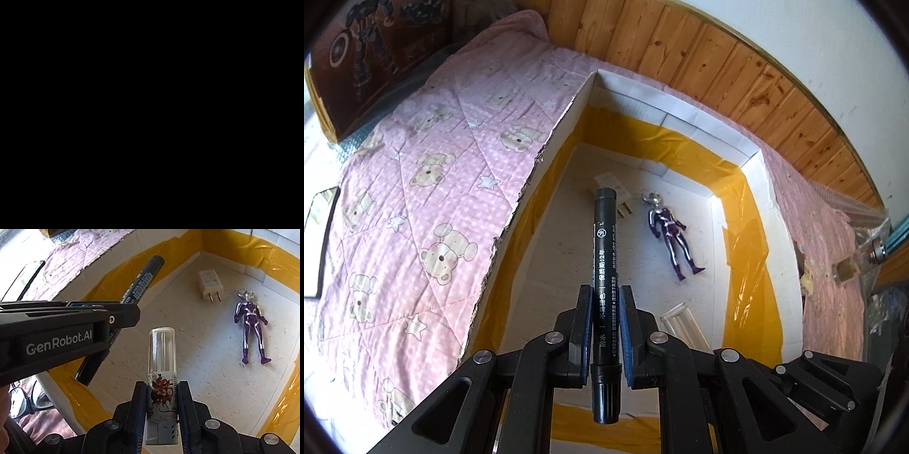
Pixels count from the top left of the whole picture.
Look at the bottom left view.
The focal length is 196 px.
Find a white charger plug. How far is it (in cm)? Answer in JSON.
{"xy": [211, 286], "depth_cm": 26.9}
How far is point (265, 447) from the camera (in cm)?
6.1
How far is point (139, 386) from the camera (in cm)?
11.3
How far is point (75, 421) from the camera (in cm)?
10.9
